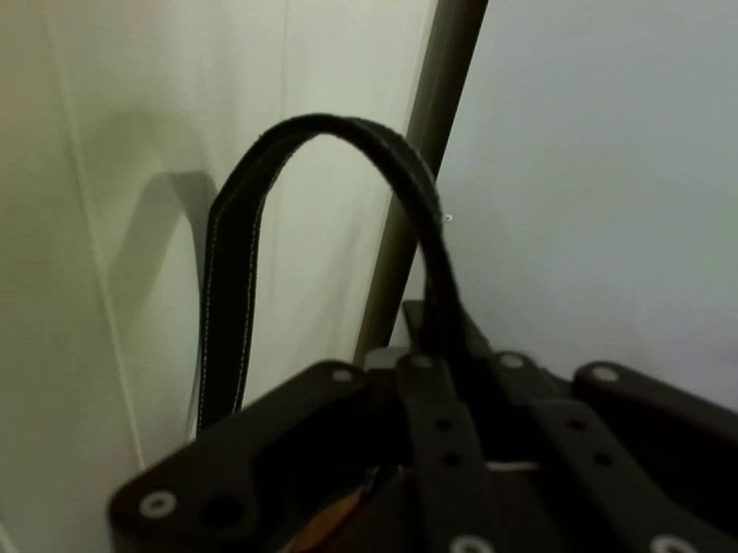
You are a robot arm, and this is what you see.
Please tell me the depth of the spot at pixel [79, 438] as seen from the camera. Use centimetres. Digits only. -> 26.1
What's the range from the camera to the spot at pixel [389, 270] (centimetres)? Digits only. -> 98.6
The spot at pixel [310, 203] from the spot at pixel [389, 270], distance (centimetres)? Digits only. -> 51.7
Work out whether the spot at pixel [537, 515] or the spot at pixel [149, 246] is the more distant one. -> spot at pixel [149, 246]
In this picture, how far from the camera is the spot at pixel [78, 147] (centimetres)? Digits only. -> 19.5
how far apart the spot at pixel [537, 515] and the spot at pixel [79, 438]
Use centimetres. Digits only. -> 24.3
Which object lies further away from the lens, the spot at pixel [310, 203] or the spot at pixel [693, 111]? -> spot at pixel [693, 111]
